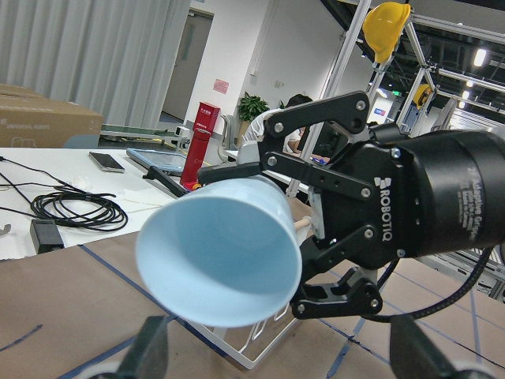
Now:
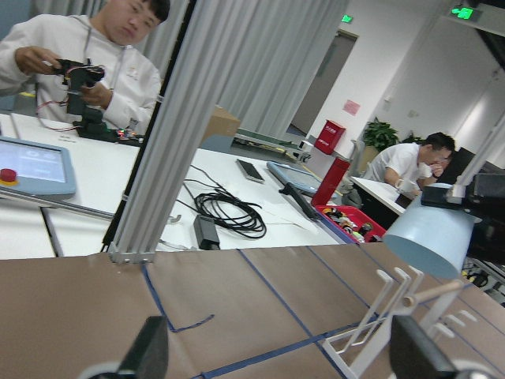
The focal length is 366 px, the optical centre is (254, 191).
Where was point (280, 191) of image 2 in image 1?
[144, 177]
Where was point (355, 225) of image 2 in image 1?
hidden
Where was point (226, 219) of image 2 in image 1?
[73, 218]
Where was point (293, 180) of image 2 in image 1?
[158, 163]
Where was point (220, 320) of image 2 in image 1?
[51, 328]
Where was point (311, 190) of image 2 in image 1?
[178, 170]
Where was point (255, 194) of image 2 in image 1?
[113, 185]
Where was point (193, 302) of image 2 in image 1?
[12, 316]
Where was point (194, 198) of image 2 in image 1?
[31, 203]
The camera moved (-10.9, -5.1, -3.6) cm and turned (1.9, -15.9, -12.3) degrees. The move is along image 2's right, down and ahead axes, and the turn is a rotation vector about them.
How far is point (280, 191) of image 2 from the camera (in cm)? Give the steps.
Match in image 1: (144, 177)
Lens distortion: small
Without the rotation = (144, 177) rotated by (-1.9, 15.9, 12.3) degrees = (252, 178)
Parallax in x = 252 - 280 = -28 px
Pixels from centre = 252 - 254 = -2 px
Depth = (focal length · move right - pixels from centre · move ahead) / parallax = (366 · (-10.9) - (-2) · (-3.6)) / (-28) = (-3989.4 - 7.2) / (-28) = -3996.6 / (-28) = 142.7 cm
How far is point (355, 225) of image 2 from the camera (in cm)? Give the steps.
Match in image 1: hidden, so can't triangulate
Estimated depth ≈ 139.0 cm
